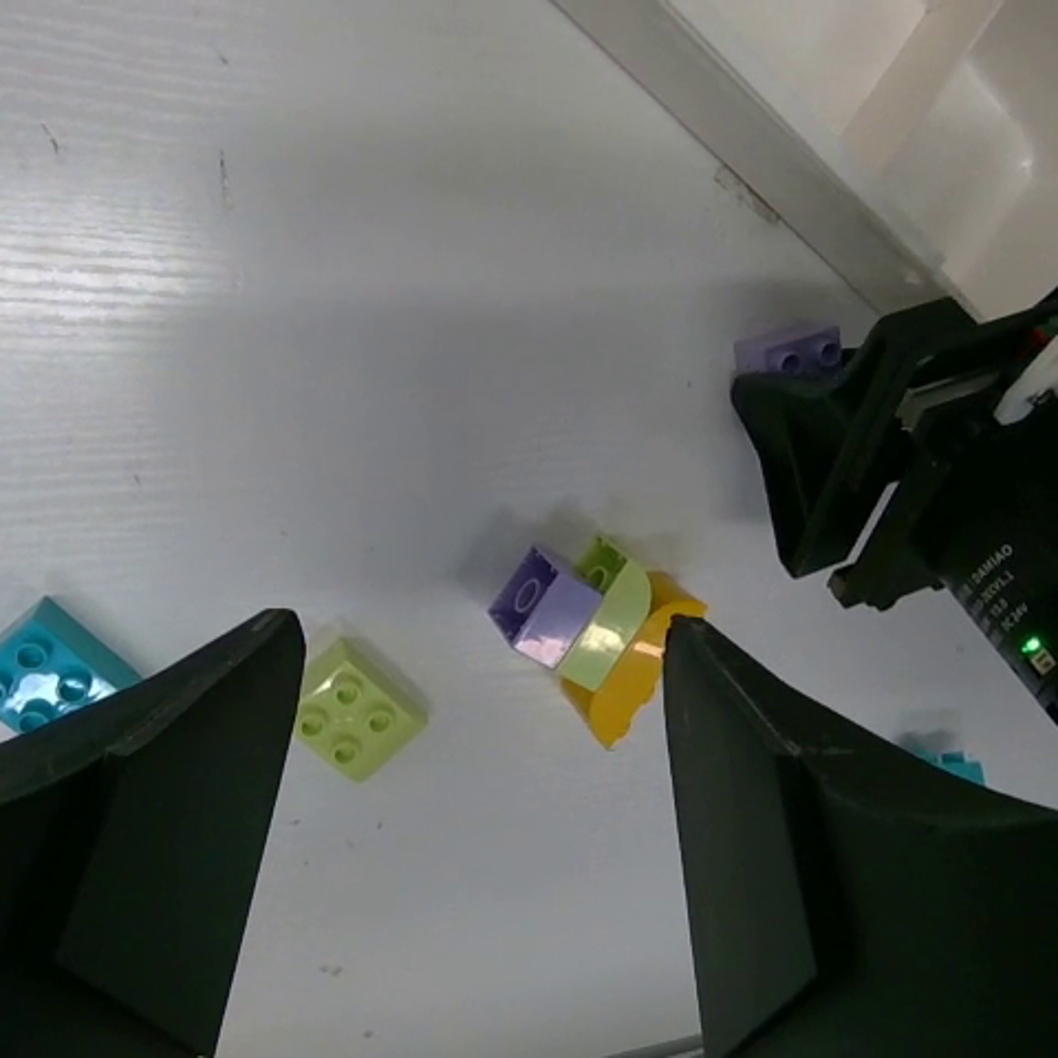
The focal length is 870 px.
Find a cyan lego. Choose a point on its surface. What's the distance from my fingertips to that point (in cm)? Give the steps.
Where the fingertips would meet: at (467, 634), depth ≈ 14.9 cm
Cyan lego: at (45, 671), depth ≈ 26.1 cm
Ahead = object depth - fingertip depth = 26.1 - 14.9 = 11.2 cm
Right of the fingertips ≈ -13.3 cm
Down from the fingertips ≈ 2.4 cm
Distance = √(ahead² + right² + down²) = √(11.2² + (-13.3)² + 2.4²) = 17.6 cm
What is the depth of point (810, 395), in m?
0.253
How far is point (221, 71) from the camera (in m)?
0.243
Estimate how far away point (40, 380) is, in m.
0.254
